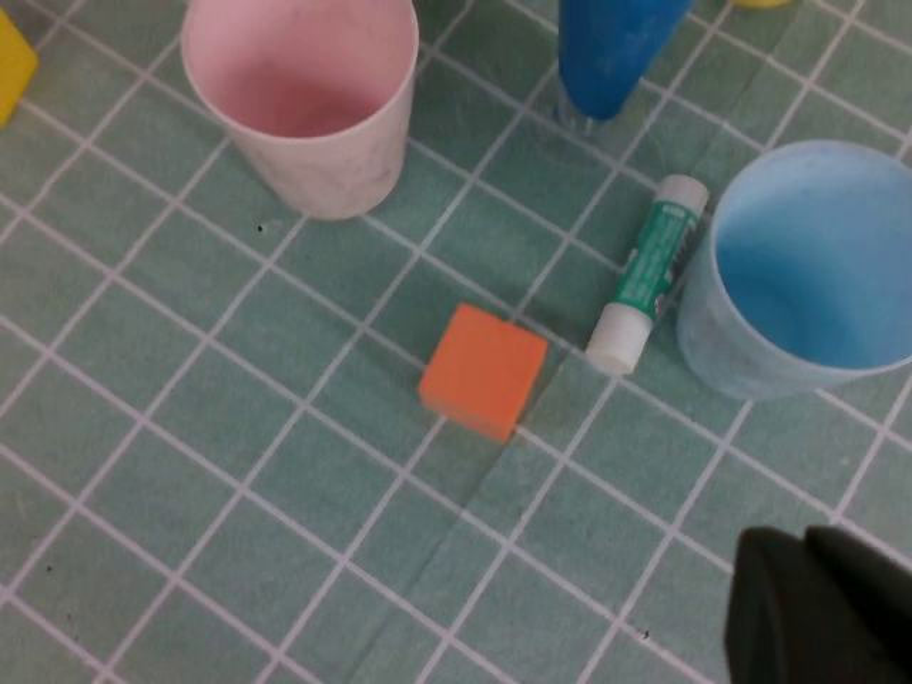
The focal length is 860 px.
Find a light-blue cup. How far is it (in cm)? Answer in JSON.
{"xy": [805, 285], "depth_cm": 36.7}
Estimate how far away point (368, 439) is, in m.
0.352
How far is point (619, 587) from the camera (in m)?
0.339
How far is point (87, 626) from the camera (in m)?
0.338
